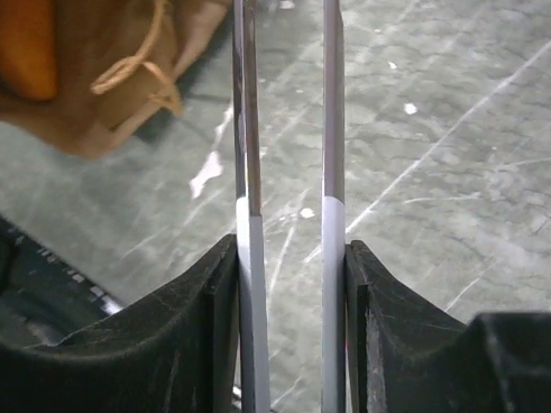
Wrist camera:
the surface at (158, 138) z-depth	37 cm
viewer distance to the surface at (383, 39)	30 cm
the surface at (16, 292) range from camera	44 cm
